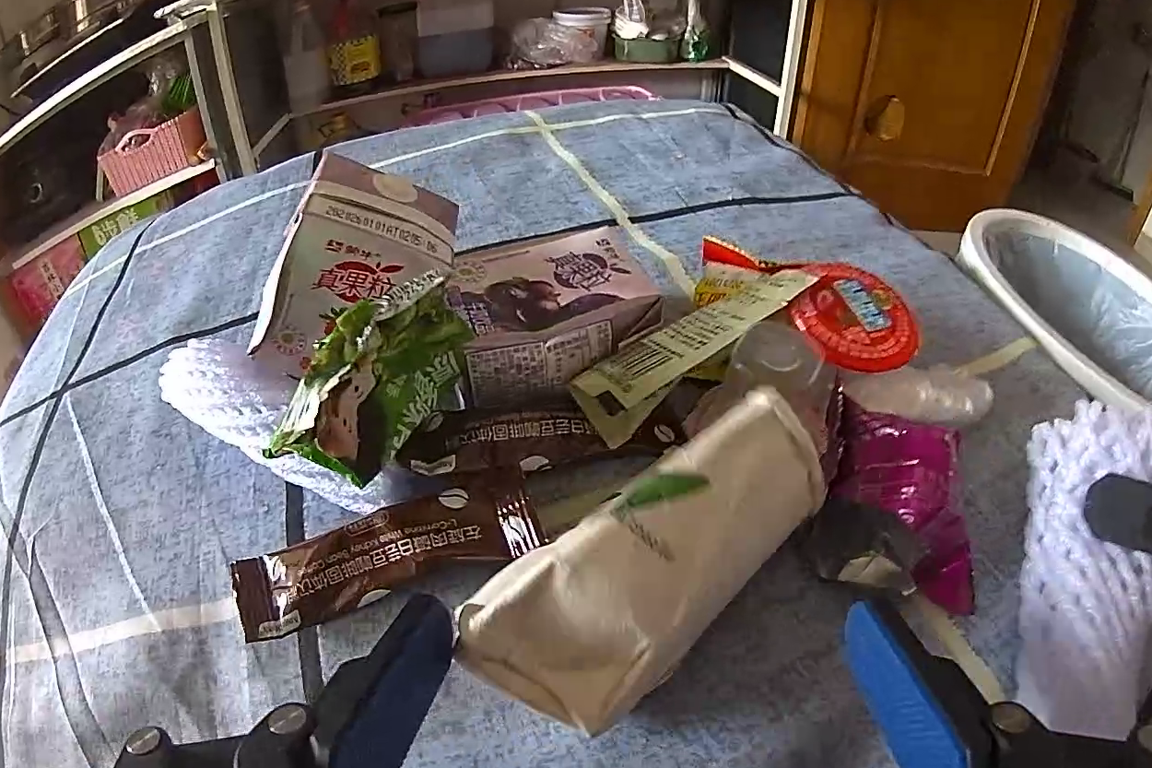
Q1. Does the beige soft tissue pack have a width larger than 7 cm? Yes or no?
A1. No

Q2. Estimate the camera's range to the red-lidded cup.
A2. ~16.9 cm

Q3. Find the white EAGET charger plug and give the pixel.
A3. No white EAGET charger plug visible

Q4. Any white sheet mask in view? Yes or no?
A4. No

